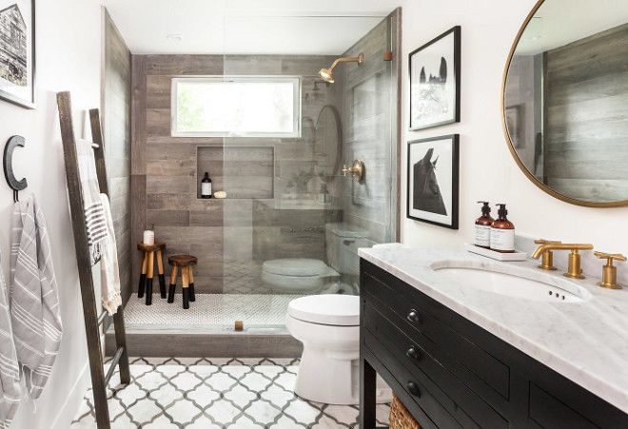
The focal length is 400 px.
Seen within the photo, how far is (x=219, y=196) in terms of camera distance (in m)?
3.68

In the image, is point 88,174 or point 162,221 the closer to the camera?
point 88,174

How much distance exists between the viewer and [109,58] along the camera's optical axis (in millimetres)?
2768

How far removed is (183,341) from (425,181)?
183cm

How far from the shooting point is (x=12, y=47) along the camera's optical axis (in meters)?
1.33

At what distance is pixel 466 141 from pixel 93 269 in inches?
87.6

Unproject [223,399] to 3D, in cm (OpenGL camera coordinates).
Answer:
(-48, -98, -214)

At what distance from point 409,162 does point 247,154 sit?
3.40ft

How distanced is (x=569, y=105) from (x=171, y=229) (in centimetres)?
325

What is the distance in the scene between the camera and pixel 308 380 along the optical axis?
2141mm

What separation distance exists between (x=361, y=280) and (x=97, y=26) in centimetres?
229

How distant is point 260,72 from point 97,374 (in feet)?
6.32

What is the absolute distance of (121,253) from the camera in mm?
3256

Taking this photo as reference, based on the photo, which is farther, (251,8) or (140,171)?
(140,171)

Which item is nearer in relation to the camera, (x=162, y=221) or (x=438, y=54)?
(x=438, y=54)

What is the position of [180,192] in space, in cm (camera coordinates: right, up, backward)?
(-122, 20, -370)

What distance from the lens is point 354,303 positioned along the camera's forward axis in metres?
2.24

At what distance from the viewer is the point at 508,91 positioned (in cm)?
161

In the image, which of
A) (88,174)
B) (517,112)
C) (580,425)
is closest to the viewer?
(580,425)

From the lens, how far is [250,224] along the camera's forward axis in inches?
107

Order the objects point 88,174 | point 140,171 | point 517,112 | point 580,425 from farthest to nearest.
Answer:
point 140,171 → point 88,174 → point 517,112 → point 580,425

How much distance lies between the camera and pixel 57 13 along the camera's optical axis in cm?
176

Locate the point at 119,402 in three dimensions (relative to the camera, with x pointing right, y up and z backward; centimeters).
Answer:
(-101, -98, -210)
